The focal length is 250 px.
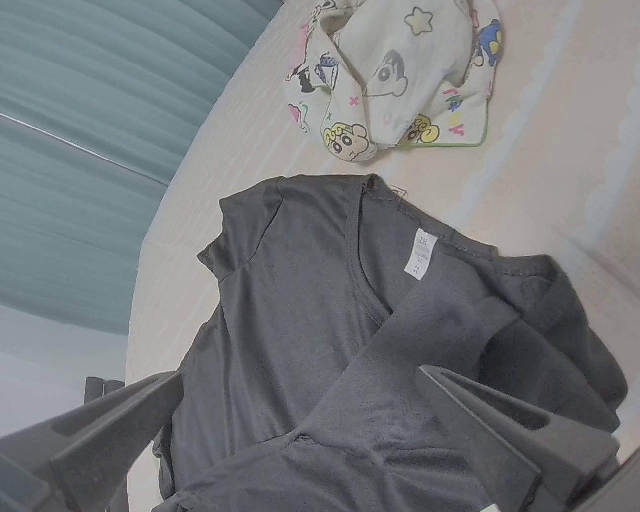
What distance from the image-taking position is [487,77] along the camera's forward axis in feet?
0.496

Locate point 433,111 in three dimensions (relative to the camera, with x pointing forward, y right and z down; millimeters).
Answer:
(174, 91, -110)

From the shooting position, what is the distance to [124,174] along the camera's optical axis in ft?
4.169

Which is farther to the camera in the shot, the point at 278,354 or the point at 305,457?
the point at 278,354

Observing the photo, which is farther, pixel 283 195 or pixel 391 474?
pixel 283 195

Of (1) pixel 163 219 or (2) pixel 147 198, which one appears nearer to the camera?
(1) pixel 163 219

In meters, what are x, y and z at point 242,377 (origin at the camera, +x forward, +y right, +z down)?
(0.246, -0.079, 0.129)

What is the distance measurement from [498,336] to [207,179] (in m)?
0.673

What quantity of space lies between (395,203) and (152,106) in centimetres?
158.5

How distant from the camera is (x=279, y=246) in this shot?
283 millimetres

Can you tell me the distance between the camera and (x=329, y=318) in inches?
8.10

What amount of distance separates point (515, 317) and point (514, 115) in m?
0.143

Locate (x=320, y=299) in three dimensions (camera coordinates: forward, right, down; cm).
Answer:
(21.9, 0.1, 3.7)

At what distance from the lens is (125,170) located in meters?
1.261

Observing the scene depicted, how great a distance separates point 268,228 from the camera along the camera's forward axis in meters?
0.308

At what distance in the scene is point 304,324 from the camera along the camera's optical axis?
0.223 metres

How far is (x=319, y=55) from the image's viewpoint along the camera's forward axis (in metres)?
0.177

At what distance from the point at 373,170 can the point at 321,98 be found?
3.87 inches

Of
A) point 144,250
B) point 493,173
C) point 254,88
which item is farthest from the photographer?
point 144,250

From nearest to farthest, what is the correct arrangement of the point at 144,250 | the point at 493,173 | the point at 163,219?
the point at 493,173, the point at 163,219, the point at 144,250

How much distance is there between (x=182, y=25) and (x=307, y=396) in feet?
5.556

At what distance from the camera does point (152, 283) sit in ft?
2.441

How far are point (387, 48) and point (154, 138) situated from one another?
5.212ft
